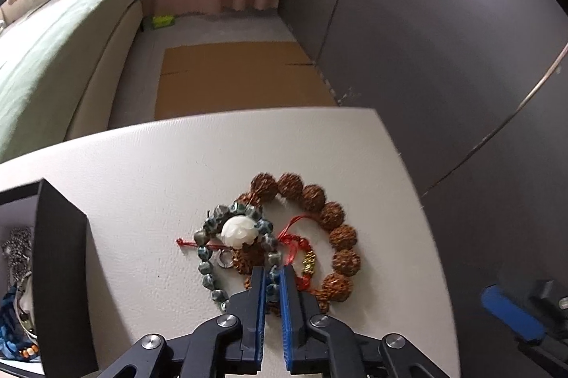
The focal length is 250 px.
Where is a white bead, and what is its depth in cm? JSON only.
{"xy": [239, 230], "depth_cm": 12.7}
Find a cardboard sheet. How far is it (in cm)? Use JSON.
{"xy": [212, 78], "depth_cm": 83.3}
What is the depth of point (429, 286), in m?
0.15
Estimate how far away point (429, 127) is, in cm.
47.3
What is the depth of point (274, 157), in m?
0.18
